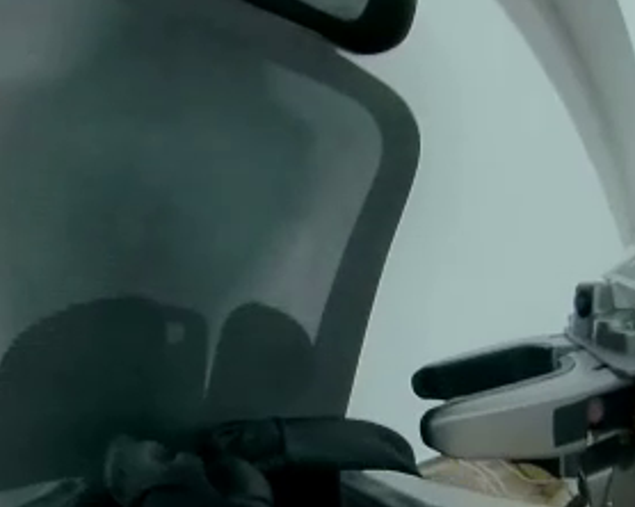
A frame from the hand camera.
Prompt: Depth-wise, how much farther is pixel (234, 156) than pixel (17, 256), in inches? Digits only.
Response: 4.7

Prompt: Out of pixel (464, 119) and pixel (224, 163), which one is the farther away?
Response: pixel (464, 119)

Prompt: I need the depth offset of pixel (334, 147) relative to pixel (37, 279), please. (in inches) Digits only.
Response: 7.5

